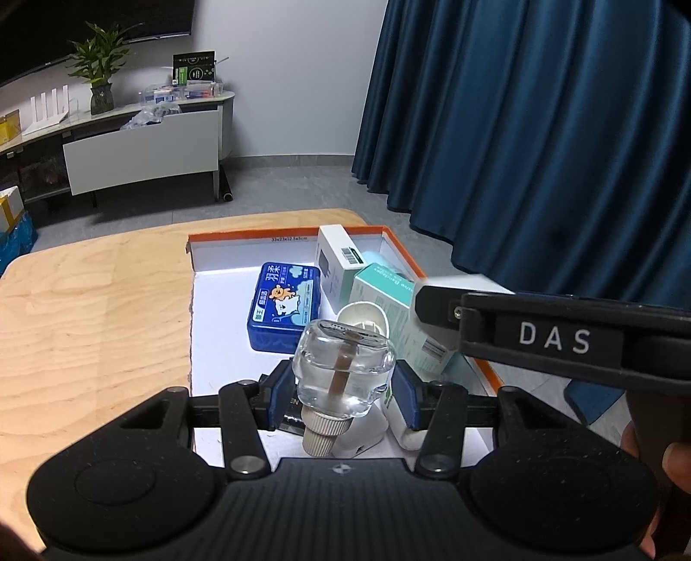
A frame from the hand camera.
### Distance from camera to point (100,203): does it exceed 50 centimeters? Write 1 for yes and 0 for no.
1

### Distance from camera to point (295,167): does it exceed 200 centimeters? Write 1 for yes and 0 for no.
0

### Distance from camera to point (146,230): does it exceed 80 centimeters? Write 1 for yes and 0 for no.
0

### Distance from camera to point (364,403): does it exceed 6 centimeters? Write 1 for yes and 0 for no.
1

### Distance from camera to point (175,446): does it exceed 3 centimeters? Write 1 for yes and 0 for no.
1

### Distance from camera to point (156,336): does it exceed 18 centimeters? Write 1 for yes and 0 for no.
1

